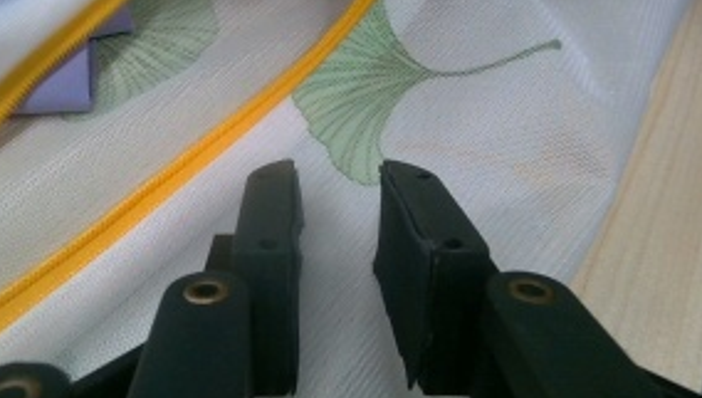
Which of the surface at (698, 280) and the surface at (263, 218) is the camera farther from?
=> Probably the surface at (698, 280).
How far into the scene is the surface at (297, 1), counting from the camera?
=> Depth: 0.141 m.
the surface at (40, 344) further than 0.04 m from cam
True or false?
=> True
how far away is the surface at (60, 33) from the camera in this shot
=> Roughly 0.117 m from the viewpoint.
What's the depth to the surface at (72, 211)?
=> 0.109 m or so.
